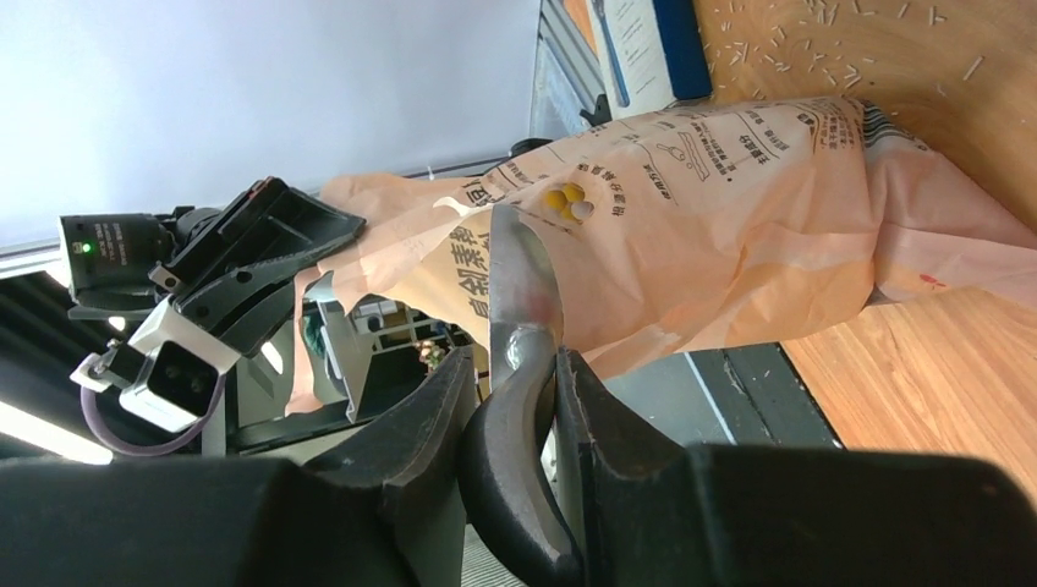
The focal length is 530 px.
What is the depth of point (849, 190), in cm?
22.1
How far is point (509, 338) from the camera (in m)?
0.155
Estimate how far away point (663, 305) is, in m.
0.201
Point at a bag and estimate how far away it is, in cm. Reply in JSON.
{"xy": [729, 219], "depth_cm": 20.9}
